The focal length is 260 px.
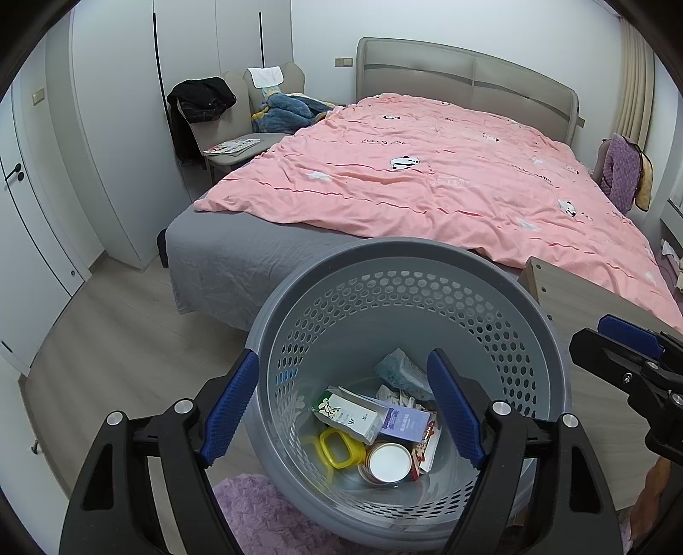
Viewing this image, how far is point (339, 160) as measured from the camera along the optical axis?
72.0 centimetres

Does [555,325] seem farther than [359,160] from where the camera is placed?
No

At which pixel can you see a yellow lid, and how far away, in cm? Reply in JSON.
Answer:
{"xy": [341, 448], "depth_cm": 32.8}

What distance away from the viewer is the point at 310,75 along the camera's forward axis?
6.105 feet

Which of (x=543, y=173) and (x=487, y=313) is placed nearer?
(x=487, y=313)

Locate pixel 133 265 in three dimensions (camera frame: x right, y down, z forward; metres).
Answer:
(-1.246, -0.157, 1.195)

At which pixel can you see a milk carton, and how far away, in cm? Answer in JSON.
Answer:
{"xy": [350, 417], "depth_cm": 30.2}

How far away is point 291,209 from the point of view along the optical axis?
562 mm

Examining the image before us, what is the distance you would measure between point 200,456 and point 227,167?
4.203ft

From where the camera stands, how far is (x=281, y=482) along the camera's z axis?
11.4 centimetres

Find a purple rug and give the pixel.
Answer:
(264, 512)

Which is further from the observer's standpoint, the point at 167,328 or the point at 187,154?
the point at 187,154

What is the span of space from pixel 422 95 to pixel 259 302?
79.42 inches

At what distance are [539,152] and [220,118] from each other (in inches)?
72.16

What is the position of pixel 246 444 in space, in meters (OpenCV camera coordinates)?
(-0.302, 0.481, 0.688)

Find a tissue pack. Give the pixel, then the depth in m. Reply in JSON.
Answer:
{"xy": [402, 369], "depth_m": 0.350}

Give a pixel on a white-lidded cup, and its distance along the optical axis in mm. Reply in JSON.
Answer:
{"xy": [389, 463], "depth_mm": 268}

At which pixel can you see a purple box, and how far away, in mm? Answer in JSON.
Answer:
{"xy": [404, 422], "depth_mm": 307}

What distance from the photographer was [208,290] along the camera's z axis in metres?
0.624

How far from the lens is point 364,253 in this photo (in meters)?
0.249

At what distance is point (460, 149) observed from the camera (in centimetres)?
80.2

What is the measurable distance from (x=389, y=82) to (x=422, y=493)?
2351mm

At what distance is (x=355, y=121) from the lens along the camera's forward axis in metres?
1.039
